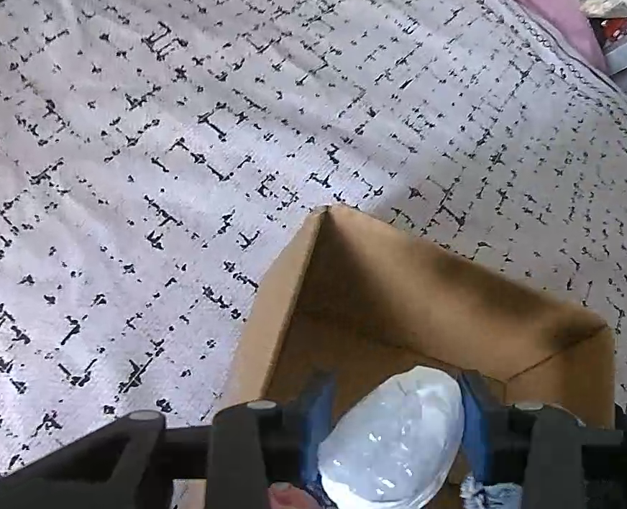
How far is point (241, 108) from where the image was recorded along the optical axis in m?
0.345

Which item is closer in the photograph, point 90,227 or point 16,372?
point 16,372

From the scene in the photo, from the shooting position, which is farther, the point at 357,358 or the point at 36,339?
the point at 357,358

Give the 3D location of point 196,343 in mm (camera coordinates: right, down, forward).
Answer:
(-61, 45, 270)

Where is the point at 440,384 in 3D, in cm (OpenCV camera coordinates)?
(3.3, 3.4, 13.6)

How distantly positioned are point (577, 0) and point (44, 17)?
74.5cm

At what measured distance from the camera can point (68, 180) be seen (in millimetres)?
281

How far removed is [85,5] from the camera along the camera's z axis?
32.9 cm

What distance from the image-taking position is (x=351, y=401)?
10.53 inches

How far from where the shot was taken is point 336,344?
281 mm

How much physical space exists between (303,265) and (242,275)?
0.107m

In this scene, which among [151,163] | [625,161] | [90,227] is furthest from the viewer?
[625,161]

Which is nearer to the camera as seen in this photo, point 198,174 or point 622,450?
point 622,450

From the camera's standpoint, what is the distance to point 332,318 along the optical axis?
0.282 m

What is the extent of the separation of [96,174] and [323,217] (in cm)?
15.3

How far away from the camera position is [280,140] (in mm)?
341

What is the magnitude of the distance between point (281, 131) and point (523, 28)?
0.378 meters

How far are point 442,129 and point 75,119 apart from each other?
0.277 metres

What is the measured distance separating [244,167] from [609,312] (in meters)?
0.296

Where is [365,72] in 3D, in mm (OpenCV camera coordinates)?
(39, -147, 416)

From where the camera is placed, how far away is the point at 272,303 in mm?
213

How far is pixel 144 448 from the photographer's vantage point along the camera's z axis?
3.30 inches

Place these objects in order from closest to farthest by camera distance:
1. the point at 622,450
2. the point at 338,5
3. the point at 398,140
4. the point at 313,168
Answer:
the point at 622,450 → the point at 313,168 → the point at 398,140 → the point at 338,5
